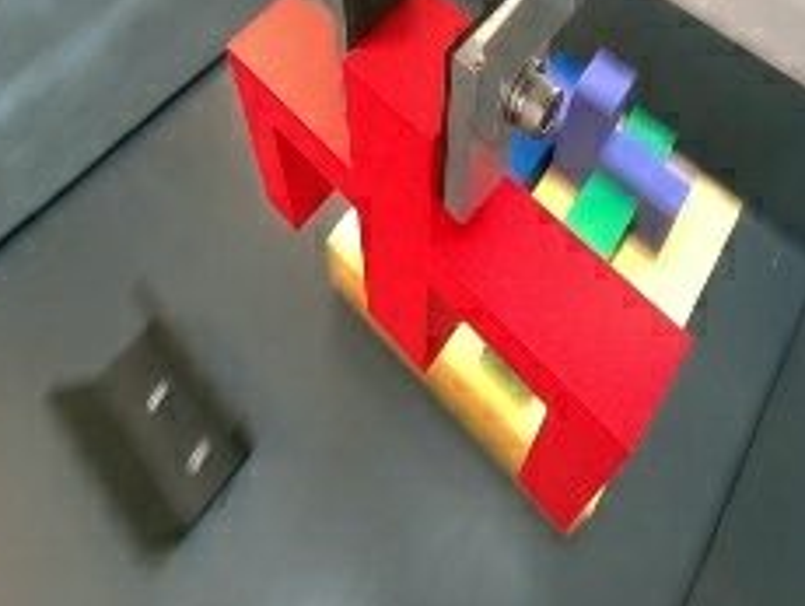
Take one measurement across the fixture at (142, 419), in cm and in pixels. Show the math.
True span ≈ 11.8 cm
Opposite edges: (105, 368), (207, 506)
Apparent span = √((207 - 105)² + (506 - 368)²) = 172 px
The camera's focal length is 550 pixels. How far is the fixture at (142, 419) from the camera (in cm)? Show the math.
Depth = focal length × true span / apparent span = 550 × 11.8 / 172 = 37.7 cm
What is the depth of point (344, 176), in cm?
16.8
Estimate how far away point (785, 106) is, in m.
0.427
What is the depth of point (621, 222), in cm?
38.8
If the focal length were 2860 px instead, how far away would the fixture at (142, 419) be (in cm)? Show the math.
Depth = focal length × true span / apparent span = 2860 × 11.8 / 172 = 196.2 cm
